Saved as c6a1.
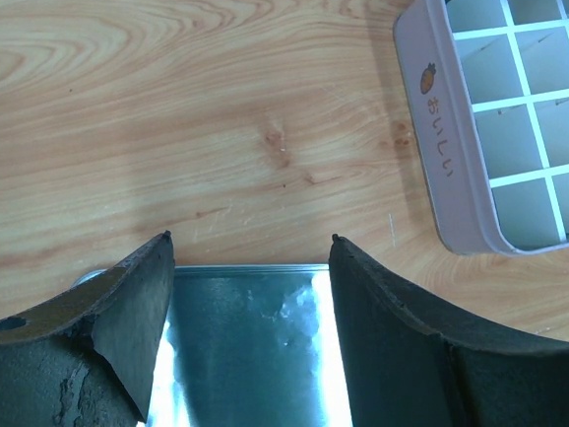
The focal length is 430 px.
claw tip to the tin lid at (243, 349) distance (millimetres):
136
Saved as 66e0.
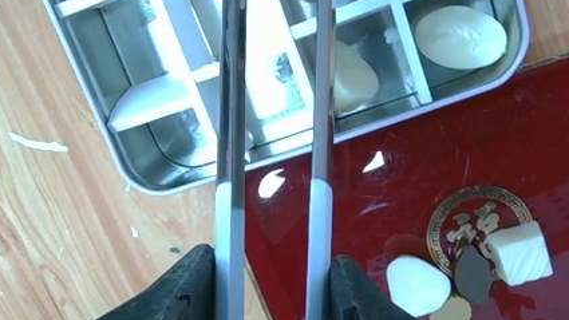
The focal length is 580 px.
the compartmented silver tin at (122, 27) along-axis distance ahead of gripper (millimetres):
166
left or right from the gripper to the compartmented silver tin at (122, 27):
left
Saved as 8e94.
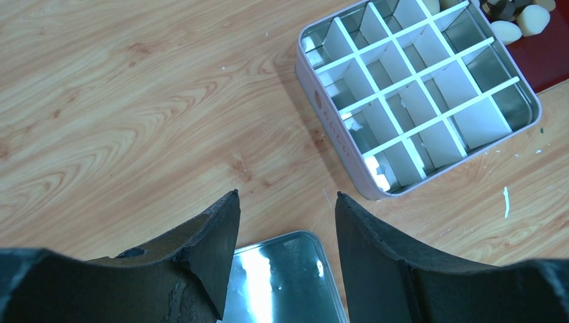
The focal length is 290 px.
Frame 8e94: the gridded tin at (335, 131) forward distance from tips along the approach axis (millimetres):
127
